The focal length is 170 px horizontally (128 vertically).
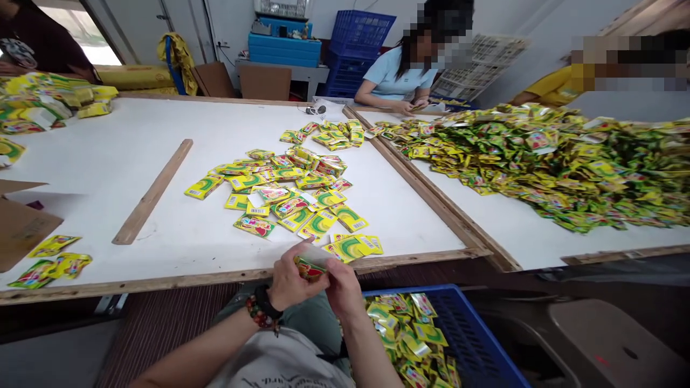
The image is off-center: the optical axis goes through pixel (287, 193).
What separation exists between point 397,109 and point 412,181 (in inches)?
30.76

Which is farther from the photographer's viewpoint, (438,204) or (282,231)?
(438,204)

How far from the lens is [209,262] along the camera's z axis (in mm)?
362

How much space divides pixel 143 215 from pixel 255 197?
0.27m

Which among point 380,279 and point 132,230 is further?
point 380,279

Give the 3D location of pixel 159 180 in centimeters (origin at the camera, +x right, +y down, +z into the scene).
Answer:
(-37.1, -5.1, 48.8)

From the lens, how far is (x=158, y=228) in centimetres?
40.9

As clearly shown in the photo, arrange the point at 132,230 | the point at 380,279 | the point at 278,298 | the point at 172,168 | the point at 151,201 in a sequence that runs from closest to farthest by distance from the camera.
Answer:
1. the point at 278,298
2. the point at 132,230
3. the point at 151,201
4. the point at 172,168
5. the point at 380,279

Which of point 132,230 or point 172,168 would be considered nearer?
point 132,230

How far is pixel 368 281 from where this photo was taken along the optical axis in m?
0.98

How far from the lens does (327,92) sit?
2297 mm

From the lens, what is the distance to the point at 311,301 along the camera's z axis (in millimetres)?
459

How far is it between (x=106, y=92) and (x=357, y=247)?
1.18 meters

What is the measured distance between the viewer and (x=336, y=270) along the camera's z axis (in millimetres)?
252

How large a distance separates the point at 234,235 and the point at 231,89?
2.67m

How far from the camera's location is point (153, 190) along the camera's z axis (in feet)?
1.51

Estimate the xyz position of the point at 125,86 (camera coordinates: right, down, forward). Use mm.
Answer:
(-1312, -1150, 1359)

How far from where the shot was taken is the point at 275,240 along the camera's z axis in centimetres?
40.2

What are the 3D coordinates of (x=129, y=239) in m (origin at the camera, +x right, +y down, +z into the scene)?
(-0.344, 0.130, 0.366)

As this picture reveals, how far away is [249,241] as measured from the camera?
39.8cm

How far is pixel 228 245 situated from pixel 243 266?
0.07 m

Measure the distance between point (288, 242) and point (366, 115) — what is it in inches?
43.75

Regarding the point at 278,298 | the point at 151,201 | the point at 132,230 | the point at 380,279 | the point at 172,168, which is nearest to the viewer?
the point at 278,298
